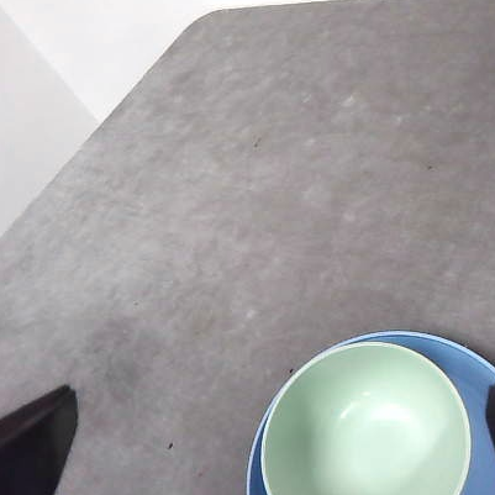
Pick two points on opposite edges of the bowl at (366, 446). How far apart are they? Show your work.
True span: about 13.4 cm
Edge pixels: (261, 449), (469, 449)
Apparent span = 469 - 261 = 208 px
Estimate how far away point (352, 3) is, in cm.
78.1
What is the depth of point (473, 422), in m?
0.386
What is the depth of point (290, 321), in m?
0.499
